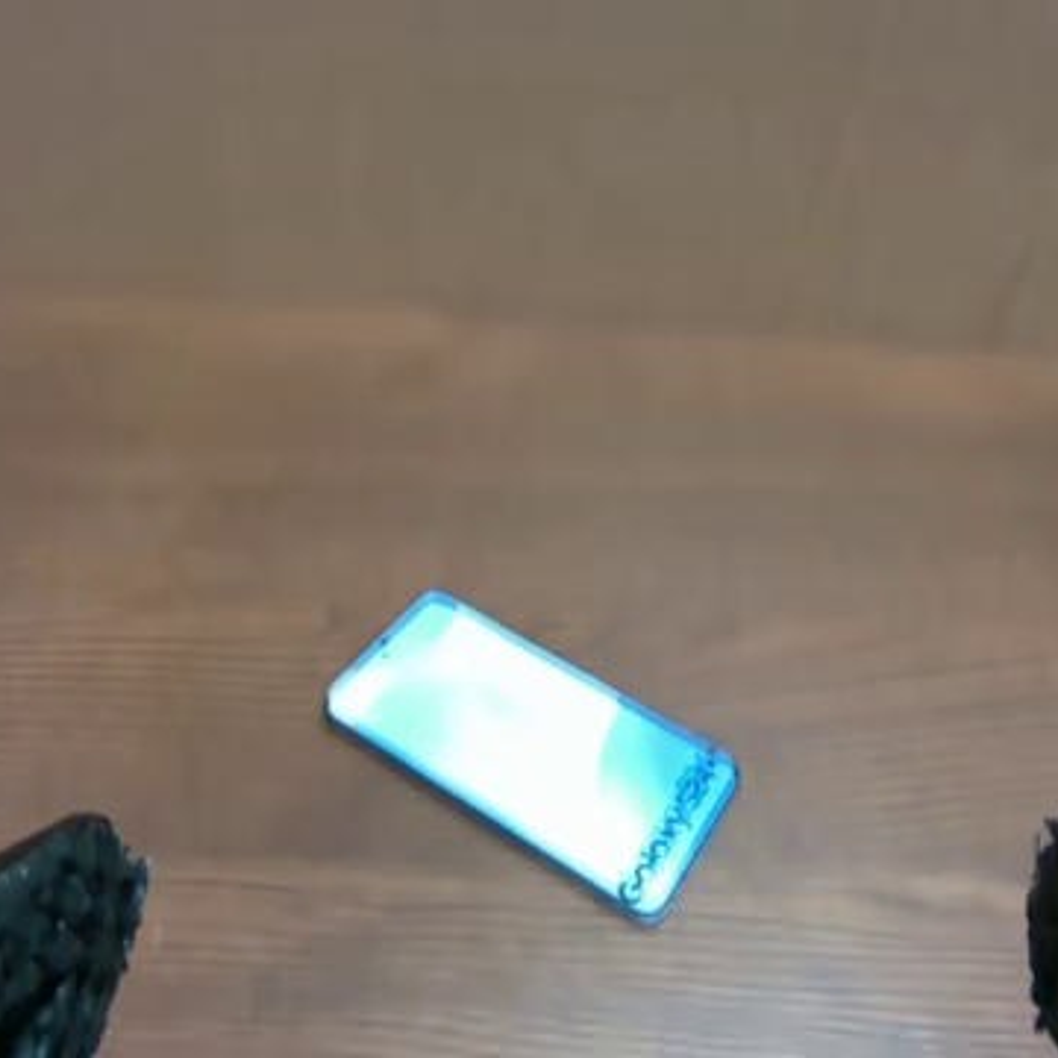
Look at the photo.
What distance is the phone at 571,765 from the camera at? 0.370 meters
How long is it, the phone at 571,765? 0.157 meters
